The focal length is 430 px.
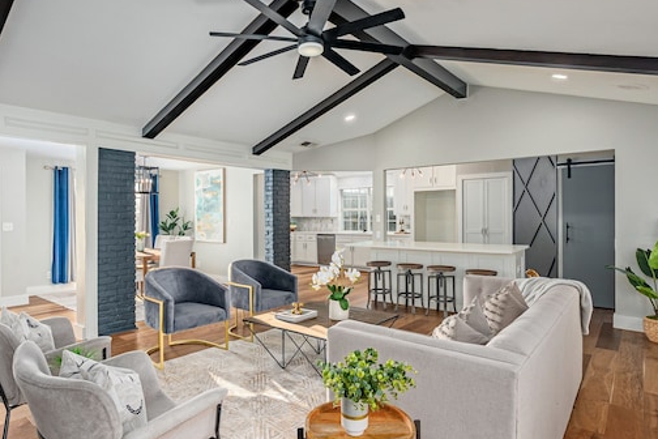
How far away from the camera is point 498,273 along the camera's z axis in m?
5.58

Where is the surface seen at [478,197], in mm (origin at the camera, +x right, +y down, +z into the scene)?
(2777, -390, 8162)

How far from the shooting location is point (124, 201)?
4.93 meters

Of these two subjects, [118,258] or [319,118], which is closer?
[118,258]

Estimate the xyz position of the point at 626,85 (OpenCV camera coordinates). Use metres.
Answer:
(2.95, -1.32, 4.47)

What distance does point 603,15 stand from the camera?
3.03m

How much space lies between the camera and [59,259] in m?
7.43

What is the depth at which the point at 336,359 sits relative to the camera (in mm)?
2045

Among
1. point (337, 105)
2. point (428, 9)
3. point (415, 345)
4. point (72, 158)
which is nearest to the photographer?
point (415, 345)

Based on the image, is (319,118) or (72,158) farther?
(72,158)

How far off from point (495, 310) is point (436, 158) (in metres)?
4.62

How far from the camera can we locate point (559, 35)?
11.8 ft

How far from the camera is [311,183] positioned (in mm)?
11737

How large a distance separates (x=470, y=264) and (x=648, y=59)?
118 inches

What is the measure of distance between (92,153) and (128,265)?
1317 millimetres

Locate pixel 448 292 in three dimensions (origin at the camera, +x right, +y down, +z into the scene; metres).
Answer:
(1.69, 1.03, 6.12)

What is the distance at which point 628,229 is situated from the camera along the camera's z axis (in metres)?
5.15

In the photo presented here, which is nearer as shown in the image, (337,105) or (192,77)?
(192,77)

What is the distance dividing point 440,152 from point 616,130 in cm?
227

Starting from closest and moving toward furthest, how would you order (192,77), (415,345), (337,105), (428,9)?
(415,345)
(428,9)
(192,77)
(337,105)

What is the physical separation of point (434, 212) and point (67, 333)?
7615mm

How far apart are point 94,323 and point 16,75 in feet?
8.46

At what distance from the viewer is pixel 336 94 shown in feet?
18.8
